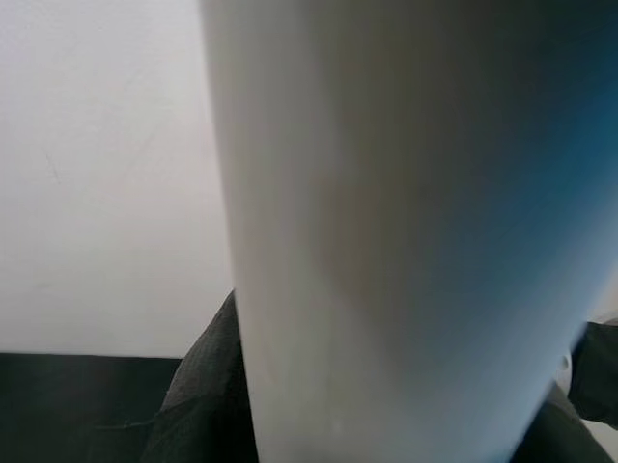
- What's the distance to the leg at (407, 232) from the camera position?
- 6.6cm
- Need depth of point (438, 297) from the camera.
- 6.5cm
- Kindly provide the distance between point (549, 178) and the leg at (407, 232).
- 3.9cm
